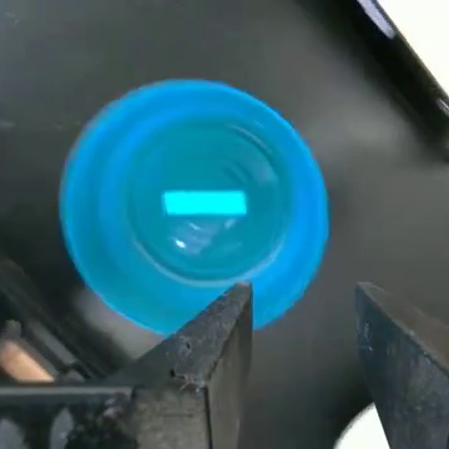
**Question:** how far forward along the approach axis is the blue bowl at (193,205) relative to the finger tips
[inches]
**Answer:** 4.9in

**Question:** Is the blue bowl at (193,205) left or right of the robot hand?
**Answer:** left

